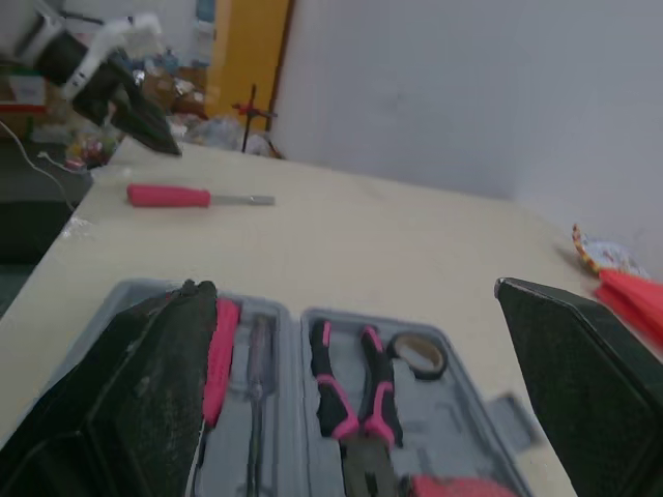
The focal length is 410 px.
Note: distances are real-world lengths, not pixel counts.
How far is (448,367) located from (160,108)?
397mm

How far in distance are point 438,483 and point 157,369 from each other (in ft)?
0.60

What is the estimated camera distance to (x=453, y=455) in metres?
0.23

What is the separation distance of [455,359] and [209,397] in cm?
17.9

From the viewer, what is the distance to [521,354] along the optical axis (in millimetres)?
88

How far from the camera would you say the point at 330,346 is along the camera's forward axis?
0.945ft

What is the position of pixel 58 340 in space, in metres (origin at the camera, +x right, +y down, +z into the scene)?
(-0.163, 0.057, 0.243)

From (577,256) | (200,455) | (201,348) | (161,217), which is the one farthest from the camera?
(577,256)

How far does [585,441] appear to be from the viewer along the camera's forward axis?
0.07 metres

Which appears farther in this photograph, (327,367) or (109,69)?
(109,69)

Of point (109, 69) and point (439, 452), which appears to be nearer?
point (439, 452)

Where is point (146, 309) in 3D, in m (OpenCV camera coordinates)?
(-0.033, 0.011, 0.074)

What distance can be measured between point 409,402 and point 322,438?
0.07 metres

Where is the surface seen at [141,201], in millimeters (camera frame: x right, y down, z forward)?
(-194, -46, 421)

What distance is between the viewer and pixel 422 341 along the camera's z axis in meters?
0.32

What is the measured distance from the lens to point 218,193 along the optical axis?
50.7cm

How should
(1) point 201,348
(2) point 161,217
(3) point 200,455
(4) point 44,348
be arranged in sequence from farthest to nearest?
(2) point 161,217, (4) point 44,348, (3) point 200,455, (1) point 201,348

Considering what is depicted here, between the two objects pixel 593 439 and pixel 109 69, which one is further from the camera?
pixel 109 69

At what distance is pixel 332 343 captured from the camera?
11.44 inches

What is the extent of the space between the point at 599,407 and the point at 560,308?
1.8cm

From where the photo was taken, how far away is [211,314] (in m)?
0.10

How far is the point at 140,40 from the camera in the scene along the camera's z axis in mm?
410

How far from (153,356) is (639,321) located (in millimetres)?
589
